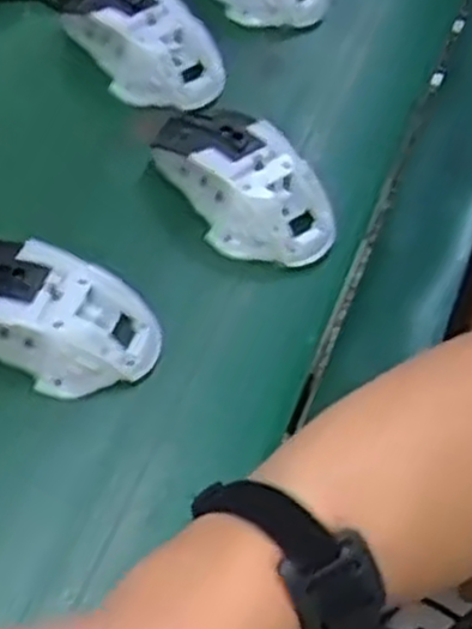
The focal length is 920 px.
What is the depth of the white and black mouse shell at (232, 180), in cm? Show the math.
Edge pixels: (195, 112), (302, 267)
True size ≈ 10.3 cm
Apparent size = √((302 − 195)² + (267 − 112)²) = 188 px
Depth = focal length × true size / apparent size = 920 × 10.3 / 188 = 50.4 cm
